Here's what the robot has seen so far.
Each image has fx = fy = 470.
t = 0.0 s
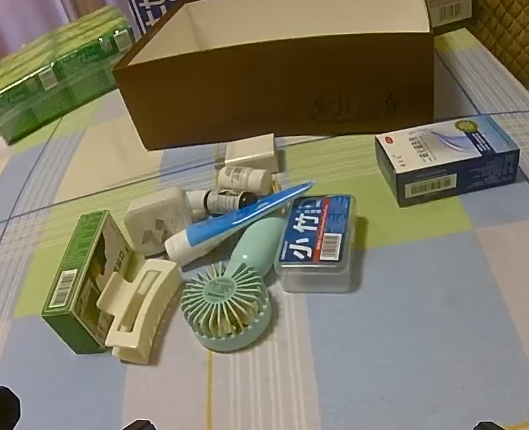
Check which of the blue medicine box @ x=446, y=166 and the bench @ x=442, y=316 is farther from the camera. The blue medicine box
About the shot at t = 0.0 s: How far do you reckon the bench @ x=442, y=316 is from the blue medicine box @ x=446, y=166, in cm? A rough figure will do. 14 cm
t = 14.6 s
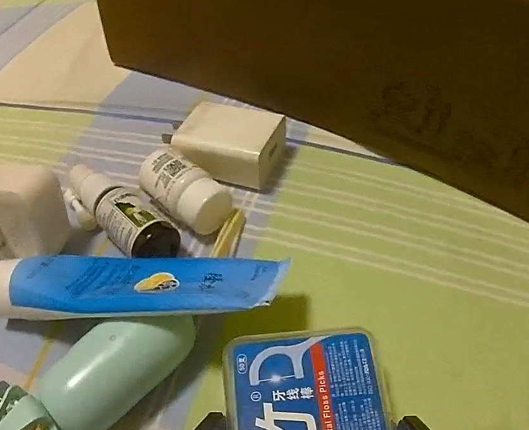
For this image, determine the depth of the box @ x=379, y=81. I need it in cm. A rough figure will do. 24 cm
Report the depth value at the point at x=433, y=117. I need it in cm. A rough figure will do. 23 cm
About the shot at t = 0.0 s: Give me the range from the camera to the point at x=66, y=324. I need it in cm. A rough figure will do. 34 cm
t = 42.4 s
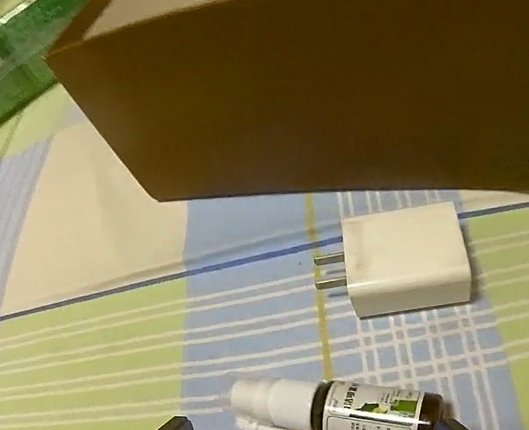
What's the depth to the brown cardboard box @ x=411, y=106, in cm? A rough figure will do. 19 cm
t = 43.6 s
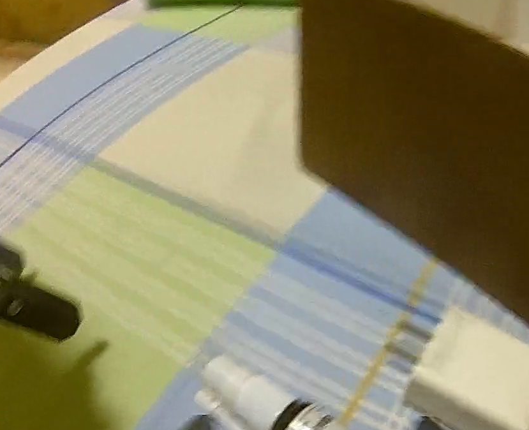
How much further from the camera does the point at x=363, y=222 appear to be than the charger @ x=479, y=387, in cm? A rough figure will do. 9 cm
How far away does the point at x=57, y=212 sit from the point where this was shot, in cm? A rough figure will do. 27 cm
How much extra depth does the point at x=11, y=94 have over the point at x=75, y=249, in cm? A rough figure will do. 14 cm
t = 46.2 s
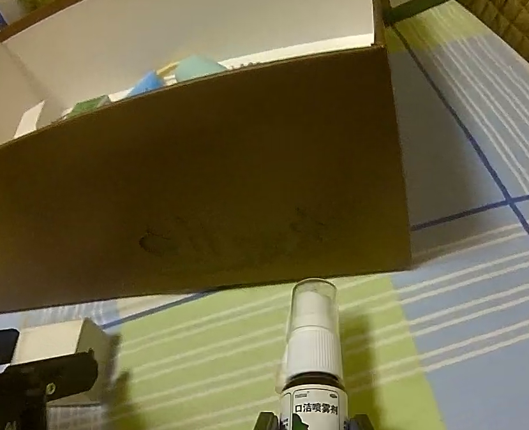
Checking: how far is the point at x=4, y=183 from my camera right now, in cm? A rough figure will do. 19 cm
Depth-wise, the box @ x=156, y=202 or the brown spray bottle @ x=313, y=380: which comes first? The brown spray bottle
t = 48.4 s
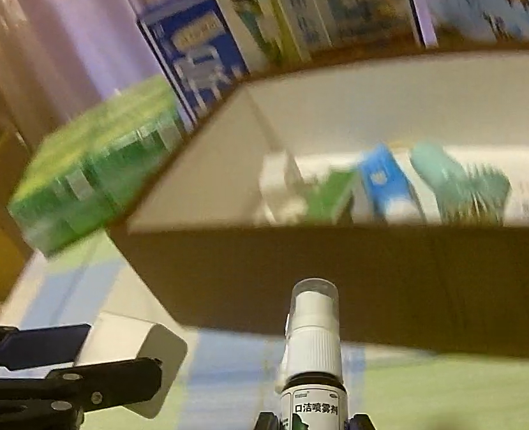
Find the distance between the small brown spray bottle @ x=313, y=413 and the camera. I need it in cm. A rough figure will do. 13 cm
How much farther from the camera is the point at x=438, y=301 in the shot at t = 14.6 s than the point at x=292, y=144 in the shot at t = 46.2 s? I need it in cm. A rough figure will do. 4 cm
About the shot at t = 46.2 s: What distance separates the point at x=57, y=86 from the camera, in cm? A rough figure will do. 44 cm
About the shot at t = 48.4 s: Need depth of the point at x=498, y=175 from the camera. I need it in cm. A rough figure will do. 35 cm
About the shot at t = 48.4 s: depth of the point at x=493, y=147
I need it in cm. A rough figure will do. 43 cm
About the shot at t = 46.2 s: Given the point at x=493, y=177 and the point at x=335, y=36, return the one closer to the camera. The point at x=493, y=177
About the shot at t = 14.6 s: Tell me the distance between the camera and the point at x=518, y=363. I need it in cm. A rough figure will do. 18 cm
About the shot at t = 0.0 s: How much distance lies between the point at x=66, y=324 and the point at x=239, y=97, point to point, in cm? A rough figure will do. 29 cm
